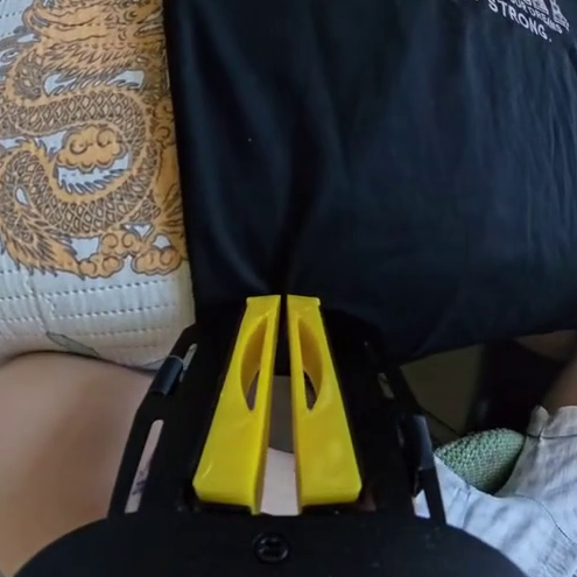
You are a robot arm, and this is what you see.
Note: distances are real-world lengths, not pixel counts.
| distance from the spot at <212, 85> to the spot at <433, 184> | 19 cm. |
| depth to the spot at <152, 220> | 19 cm. |
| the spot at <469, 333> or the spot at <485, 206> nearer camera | The spot at <485, 206>. |
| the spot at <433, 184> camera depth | 26 cm. |
